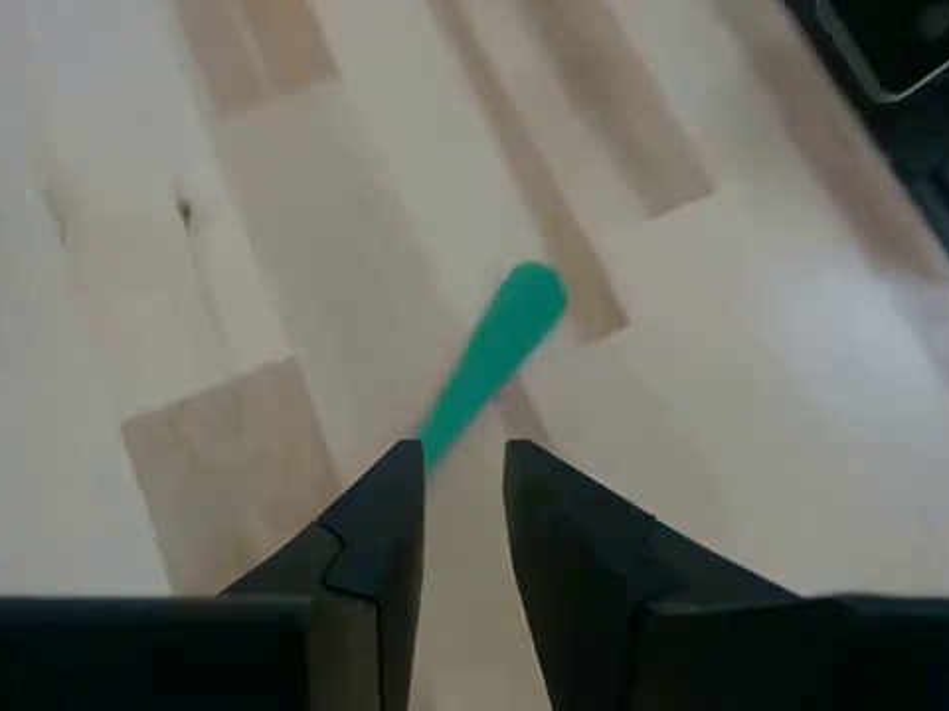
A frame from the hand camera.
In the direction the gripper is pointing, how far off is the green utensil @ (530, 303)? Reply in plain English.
For the fingertips to be even with the green utensil @ (530, 303), the arm must advance 7.0 cm.
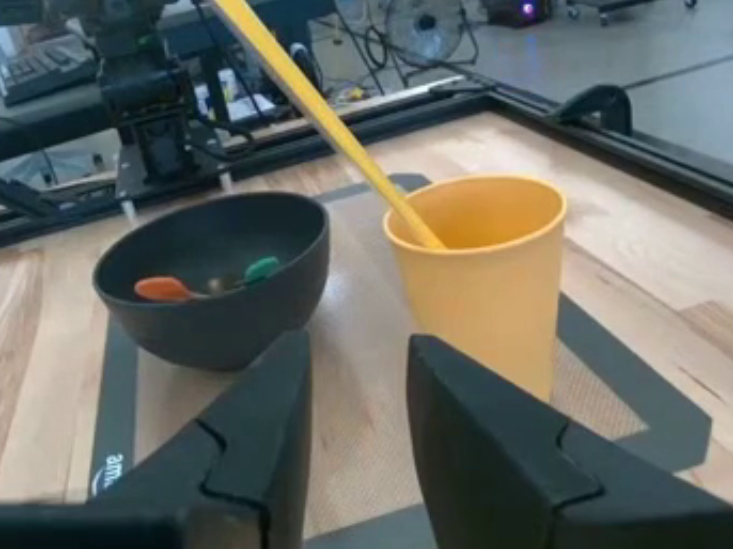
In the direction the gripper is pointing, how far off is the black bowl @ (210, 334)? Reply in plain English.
For the fingertips to be even with the black bowl @ (210, 334), the arm must advance 23.6 cm.
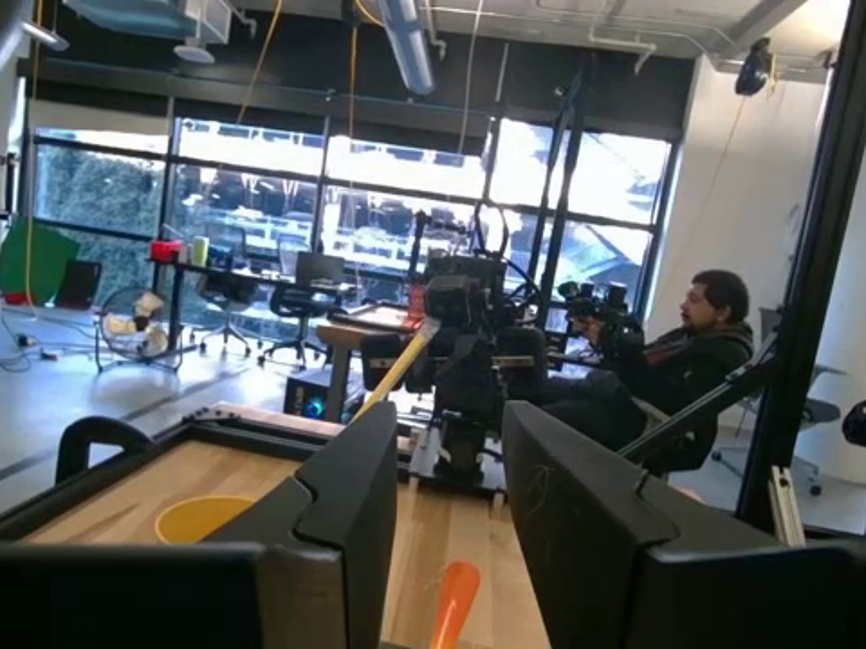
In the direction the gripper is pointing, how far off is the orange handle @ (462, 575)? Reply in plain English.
For the fingertips to be even with the orange handle @ (462, 575), the arm must advance 16.9 cm.
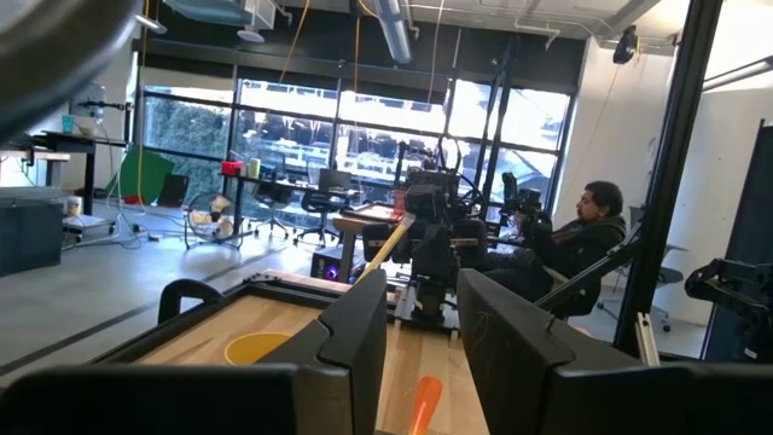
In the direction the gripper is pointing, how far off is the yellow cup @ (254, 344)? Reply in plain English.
For the fingertips to be even with the yellow cup @ (254, 344), the arm must advance 22.7 cm.
